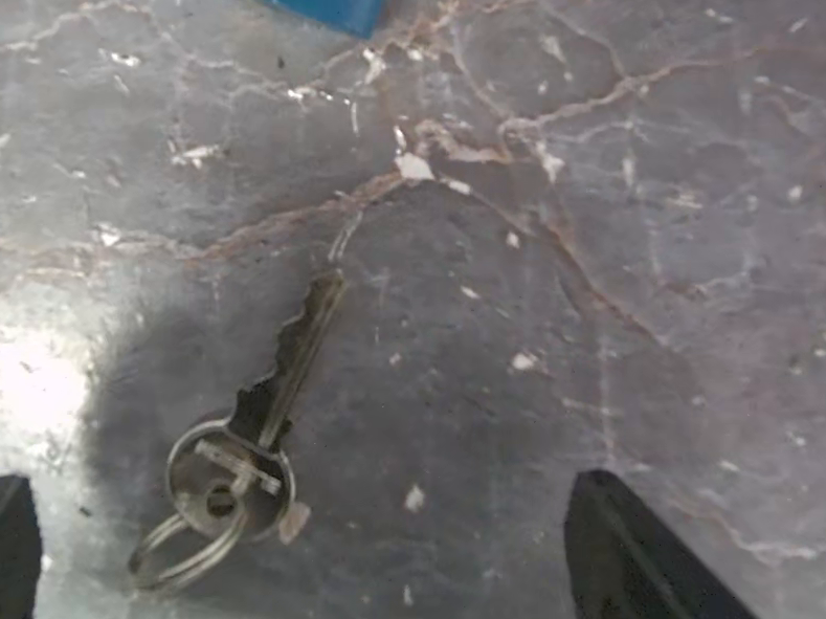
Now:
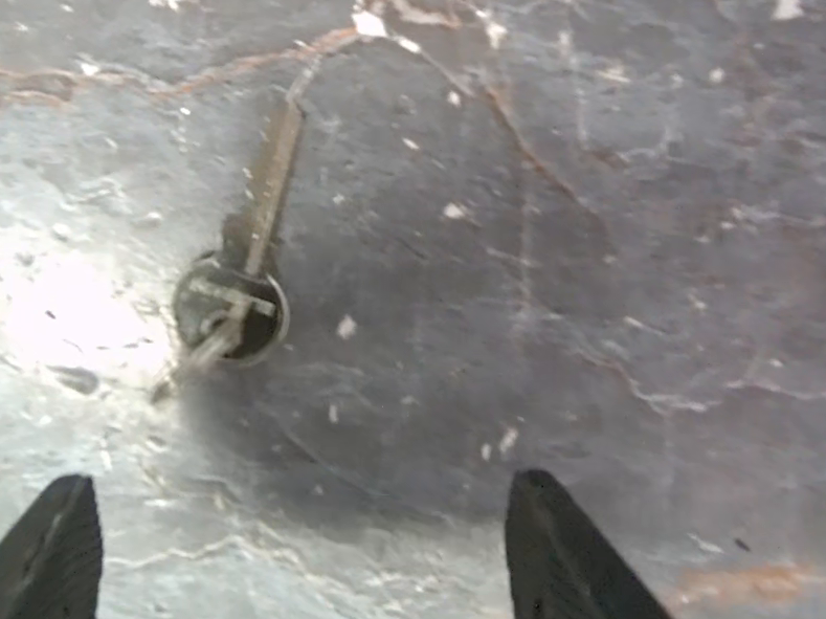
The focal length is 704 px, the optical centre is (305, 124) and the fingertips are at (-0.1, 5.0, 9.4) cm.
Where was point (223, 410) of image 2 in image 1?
[285, 601]
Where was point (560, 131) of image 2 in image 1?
[631, 266]
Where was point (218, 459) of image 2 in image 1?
out of view
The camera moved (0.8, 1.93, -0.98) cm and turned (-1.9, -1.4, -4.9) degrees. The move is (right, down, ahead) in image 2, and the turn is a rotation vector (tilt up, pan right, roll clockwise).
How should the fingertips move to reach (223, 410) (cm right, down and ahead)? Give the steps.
Same point in image 1: (285, 601)
Lens distortion: small
With the camera's turn undone = (285, 601) rotated by (1.9, 1.4, 4.9) degrees = (264, 565)
Shift in y = 565 − 410 = 155 px
Pixels from centre = 565 − 124 = 441 px
Depth = (focal length × move down − pixels from centre × move ahead) ÷ shift = (704 × 1.93 − 441 × (-0.98)) ÷ 155 = (1358.72 − (-432.18)) ÷ 155 = 1790.9 ÷ 155 = 11.6 cm
Right of the camera ≈ -1.3 cm
Down from the camera ≈ 4.4 cm
Offset = (right, down, depth) − fingertips = (-1.3, 4.4, 11.6) − (-0.1, 5.0, 9.4) = (-1.2, -0.6, 2.2) cm
Between the fingers? no
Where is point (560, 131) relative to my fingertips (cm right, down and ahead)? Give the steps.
Same point in image 1: (631, 266)
Lens distortion: small
With the camera's turn undone = (631, 266) rotated by (1.9, 1.4, 4.9) degrees = (637, 271)
Shift in y = 271 − 131 = 140 px
Pixels from centre = 271 − 124 = 147 px
Depth = (focal length × move down − pixels from centre × move ahead) ÷ shift = (704 × 1.93 − 147 × (-0.98)) ÷ 140 = (1358.72 − (-144.06)) ÷ 140 = 1502.78 ÷ 140 = 10.7 cm
Right of the camera = (x − centre x) × depth ÷ focal length = (560 − 305) × 10.7 ÷ 704 = 3.9 cm
Down from the camera = (y − centre y) × depth ÷ focal length = (131 − 124) × 10.7 ÷ 704 = 0.1 cm
Offset = (right, down, depth) − fingertips = (3.9, 0.1, 10.7) − (-0.1, 5.0, 9.4) = (4.0, -4.9, 1.3) cm
Between the fingers? no
